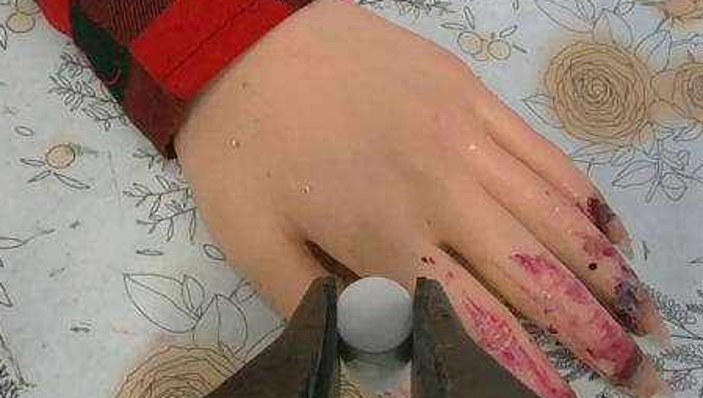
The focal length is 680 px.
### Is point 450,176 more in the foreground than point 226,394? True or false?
False.

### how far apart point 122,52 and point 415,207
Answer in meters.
0.086 m.

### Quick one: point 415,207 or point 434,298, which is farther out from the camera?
Point 415,207.

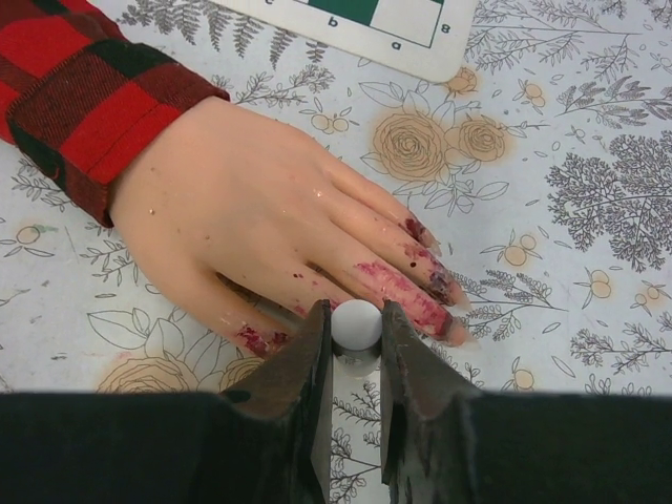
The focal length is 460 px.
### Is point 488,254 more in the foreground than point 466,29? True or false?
True.

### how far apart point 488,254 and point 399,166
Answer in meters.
0.063 m.

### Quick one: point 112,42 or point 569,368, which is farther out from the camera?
Point 569,368.

